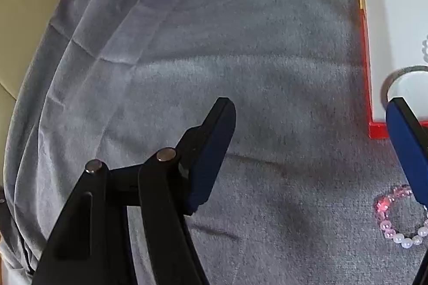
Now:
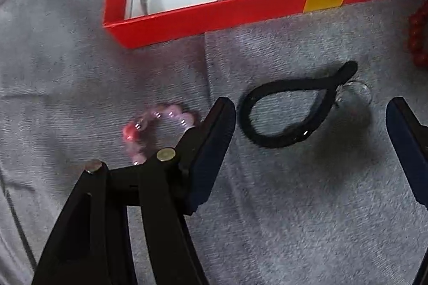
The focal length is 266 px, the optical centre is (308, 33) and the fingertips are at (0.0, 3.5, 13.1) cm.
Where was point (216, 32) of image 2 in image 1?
out of view
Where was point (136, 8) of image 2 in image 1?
[379, 107]
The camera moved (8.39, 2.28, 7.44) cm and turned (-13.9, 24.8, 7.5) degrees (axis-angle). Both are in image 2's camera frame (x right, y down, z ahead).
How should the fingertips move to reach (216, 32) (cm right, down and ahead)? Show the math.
In image 1: out of view, so can't triangulate
Depth by eye ~ 15.4 cm
Right of the camera ~ -5.6 cm
Down from the camera ~ 0.0 cm
From the fingertips = (right, down, depth) - fingertips = (-5.6, 0.0, 15.4) - (0.0, 3.5, 13.1) = (-5.6, -3.5, 2.3) cm
Would the fingertips close on that exact spot? no
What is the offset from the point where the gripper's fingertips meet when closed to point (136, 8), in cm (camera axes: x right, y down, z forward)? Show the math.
In image 1: (379, 107)
Lens distortion: too large to triangulate
Depth by eye ~ 15.4 cm
Right of the camera ~ -11.8 cm
Down from the camera ~ -1.7 cm
From the fingertips = (right, down, depth) - fingertips = (-11.8, -1.7, 15.4) - (0.0, 3.5, 13.1) = (-11.8, -5.2, 2.3) cm
Would the fingertips close on that exact spot? no
